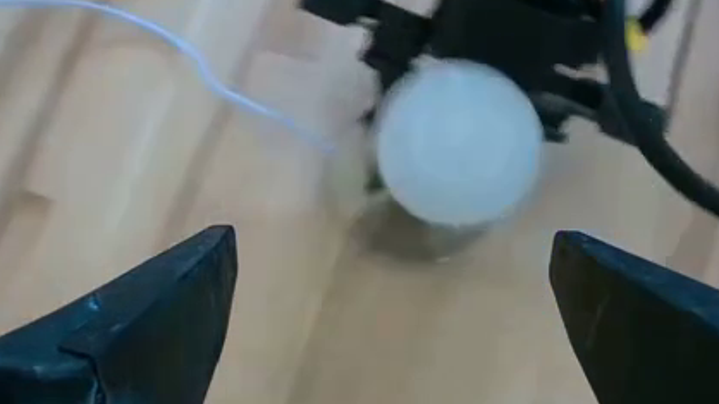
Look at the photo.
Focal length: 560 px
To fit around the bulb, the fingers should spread 59 millimetres.
